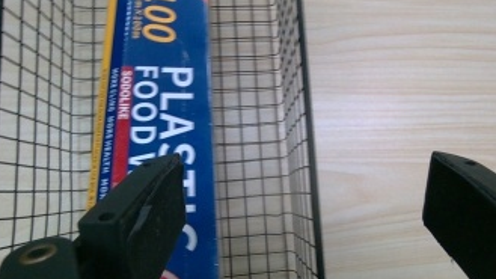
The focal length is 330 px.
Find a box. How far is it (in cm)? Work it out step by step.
Location: (154, 101)
Endpoints: (93, 153), (212, 148)
Apparent span = √((212 - 93)² + (153 - 148)²) = 119 px
Actual span ≈ 4.8 cm
Distance from the camera = focal length · actual span / apparent span = 330 · 4.8 / 119 = 13.3 cm
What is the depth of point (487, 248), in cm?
7.3
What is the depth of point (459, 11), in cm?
27.2
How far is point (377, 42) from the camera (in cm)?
25.9
